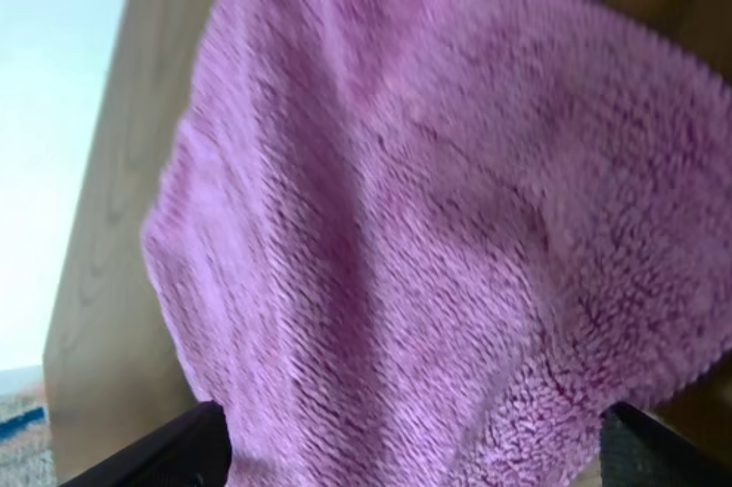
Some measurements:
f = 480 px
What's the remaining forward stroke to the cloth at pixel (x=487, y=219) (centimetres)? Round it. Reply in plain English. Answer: The cloth at pixel (x=487, y=219): 4 cm.
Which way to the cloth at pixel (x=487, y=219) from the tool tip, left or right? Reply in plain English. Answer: Right!
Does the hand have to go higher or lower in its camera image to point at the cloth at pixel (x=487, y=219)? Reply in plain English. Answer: The answer is up.
